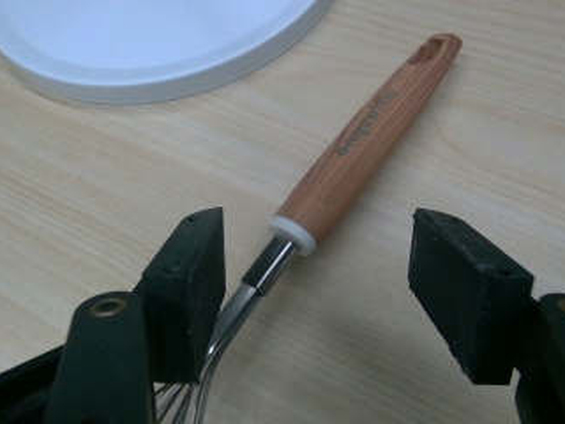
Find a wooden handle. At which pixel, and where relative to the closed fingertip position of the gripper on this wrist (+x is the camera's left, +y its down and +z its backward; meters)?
(371, 124), offset (-0.024, -0.039, -0.031)

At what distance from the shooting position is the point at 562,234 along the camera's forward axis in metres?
0.142

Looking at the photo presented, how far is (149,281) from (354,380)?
87mm

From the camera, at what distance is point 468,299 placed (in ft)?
0.244

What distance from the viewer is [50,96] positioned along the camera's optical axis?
0.636ft

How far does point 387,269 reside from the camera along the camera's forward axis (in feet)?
0.466

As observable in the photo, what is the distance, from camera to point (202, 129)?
176mm

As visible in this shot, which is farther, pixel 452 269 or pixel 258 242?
pixel 258 242

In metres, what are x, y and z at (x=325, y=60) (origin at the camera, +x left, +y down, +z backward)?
(-0.021, -0.074, -0.187)

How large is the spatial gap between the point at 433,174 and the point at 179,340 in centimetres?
12.4

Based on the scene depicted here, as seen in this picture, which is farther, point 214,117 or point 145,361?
point 214,117

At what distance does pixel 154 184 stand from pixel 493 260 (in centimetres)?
13.6

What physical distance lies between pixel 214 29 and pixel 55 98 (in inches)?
3.44

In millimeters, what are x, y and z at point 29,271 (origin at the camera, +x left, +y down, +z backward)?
(103, 24, -155)

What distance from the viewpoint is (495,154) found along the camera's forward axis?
0.158 metres

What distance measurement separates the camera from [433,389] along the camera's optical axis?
4.91 inches

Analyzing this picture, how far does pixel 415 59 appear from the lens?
6.49 inches

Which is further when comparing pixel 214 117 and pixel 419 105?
pixel 214 117
